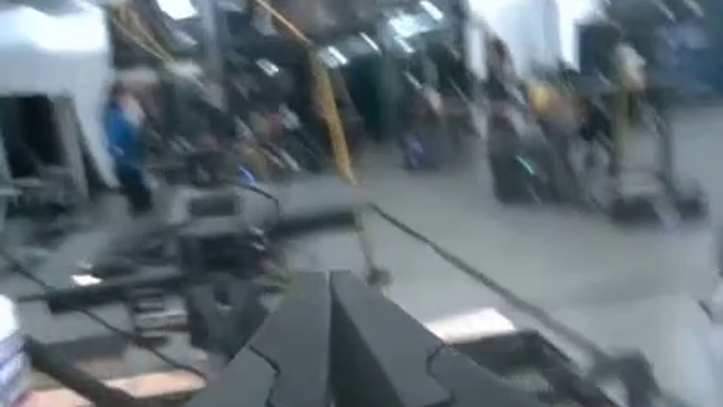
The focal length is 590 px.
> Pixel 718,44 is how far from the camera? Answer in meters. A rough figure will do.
5.2 meters.
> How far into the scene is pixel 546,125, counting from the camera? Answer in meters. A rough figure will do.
5.2 meters.
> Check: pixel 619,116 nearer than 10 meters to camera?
Yes.
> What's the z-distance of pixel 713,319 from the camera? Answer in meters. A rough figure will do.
2.9 meters.
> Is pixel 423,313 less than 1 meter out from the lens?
No.
